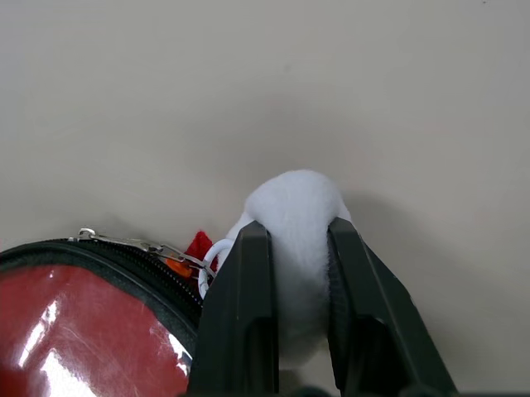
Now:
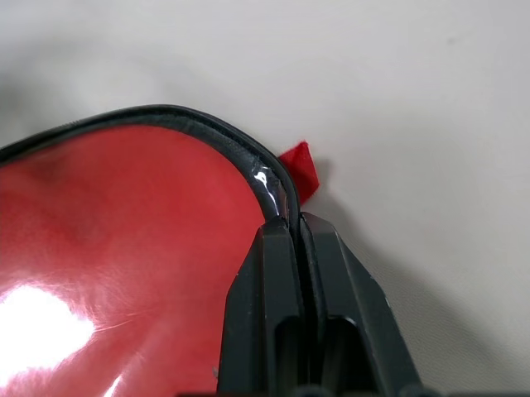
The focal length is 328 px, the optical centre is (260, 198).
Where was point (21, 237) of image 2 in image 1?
out of view
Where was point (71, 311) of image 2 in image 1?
out of view
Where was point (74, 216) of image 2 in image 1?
out of view
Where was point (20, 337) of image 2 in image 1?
out of view
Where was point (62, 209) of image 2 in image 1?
out of view
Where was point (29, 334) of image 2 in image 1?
out of view
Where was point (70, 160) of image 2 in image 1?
out of view
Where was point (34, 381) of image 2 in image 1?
out of view
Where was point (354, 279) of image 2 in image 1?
on the gripper
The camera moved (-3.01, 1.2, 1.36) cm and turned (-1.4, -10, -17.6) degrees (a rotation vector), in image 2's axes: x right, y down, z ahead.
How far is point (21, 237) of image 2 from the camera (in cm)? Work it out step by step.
In image 1: out of view, so can't triangulate
Estimated depth ≈ 13.1 cm
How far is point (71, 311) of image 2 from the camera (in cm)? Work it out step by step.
In image 1: out of view, so can't triangulate
Estimated depth ≈ 11.1 cm
